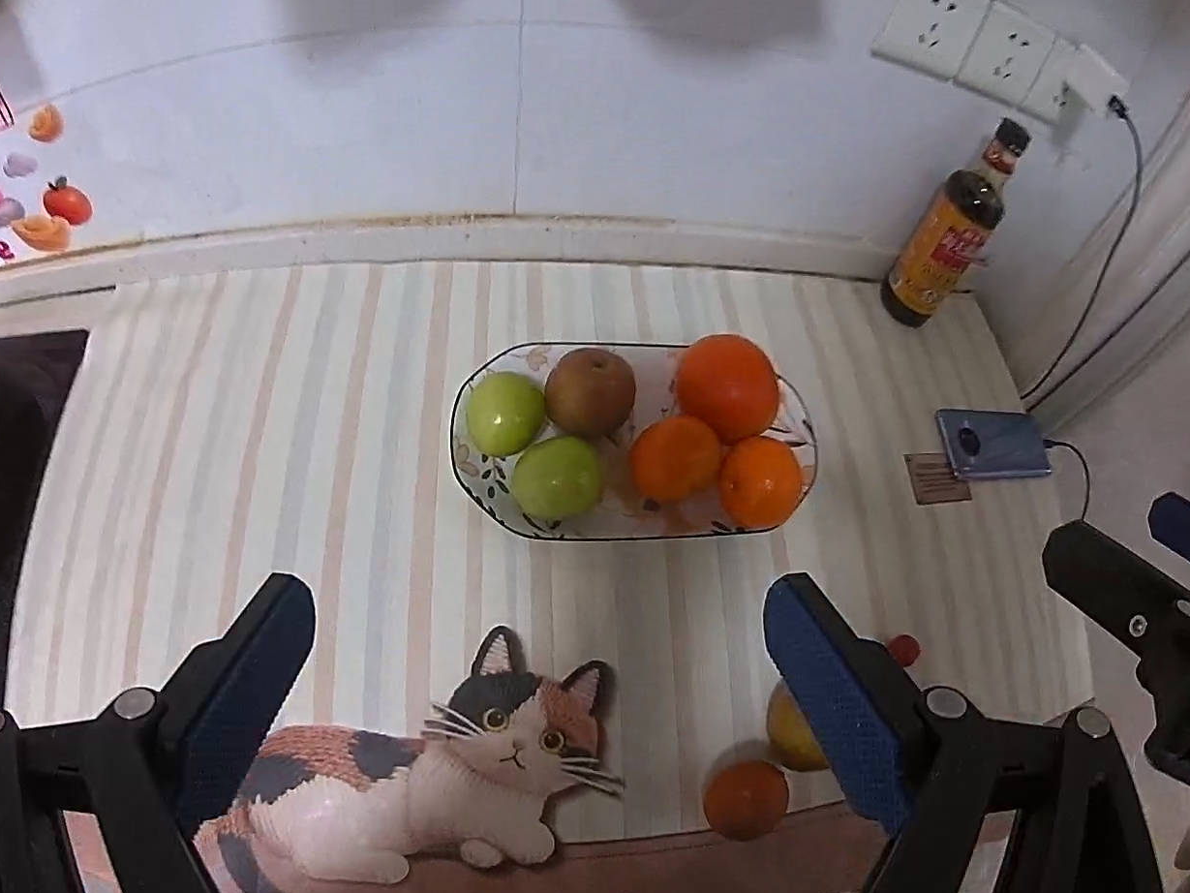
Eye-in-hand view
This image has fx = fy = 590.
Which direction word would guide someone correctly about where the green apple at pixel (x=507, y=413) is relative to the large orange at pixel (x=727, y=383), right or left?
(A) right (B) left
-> (B)
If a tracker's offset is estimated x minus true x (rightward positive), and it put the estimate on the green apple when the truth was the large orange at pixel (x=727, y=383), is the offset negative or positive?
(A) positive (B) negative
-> (B)
